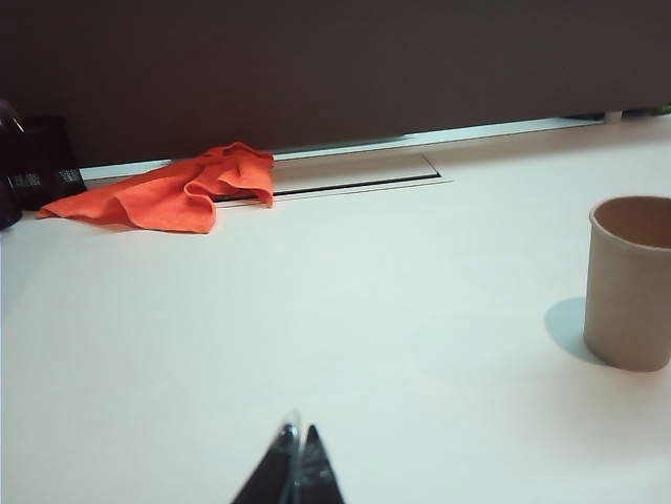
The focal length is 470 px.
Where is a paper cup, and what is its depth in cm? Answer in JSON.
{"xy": [628, 284], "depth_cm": 27.4}
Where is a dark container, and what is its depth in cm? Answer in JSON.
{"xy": [42, 159], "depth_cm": 58.7}
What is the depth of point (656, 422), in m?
0.268
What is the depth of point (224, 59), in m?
0.616
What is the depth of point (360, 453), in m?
0.265
